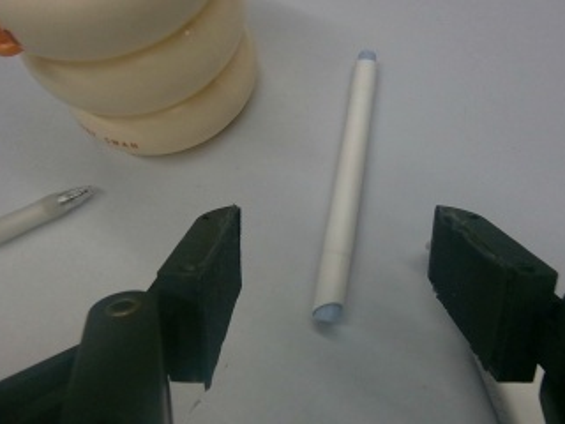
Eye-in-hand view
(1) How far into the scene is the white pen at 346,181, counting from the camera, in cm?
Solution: 17.4cm.
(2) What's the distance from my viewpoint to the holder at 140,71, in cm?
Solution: 15.1cm.
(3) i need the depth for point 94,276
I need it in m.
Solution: 0.182m.
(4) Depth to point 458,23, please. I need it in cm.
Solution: 21.7cm.
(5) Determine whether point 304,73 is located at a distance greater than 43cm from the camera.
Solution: No.
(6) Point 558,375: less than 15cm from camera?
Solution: Yes.
